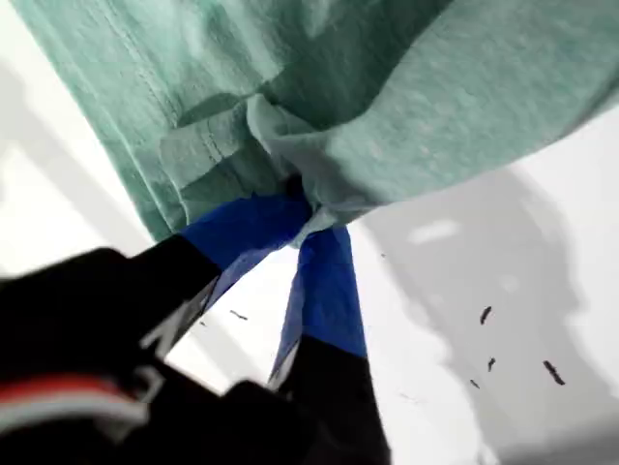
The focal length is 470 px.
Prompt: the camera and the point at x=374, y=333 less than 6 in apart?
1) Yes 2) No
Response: 2

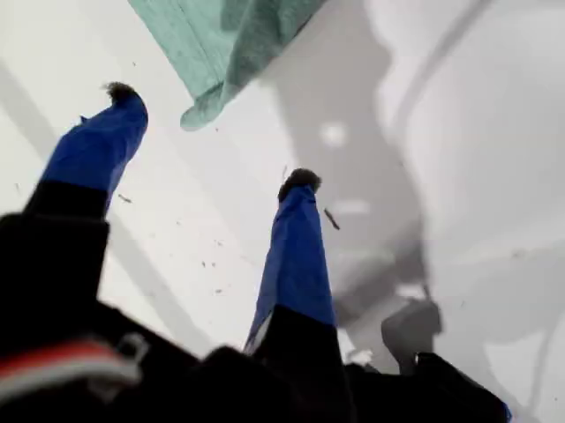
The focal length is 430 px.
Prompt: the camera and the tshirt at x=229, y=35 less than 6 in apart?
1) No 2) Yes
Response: 1

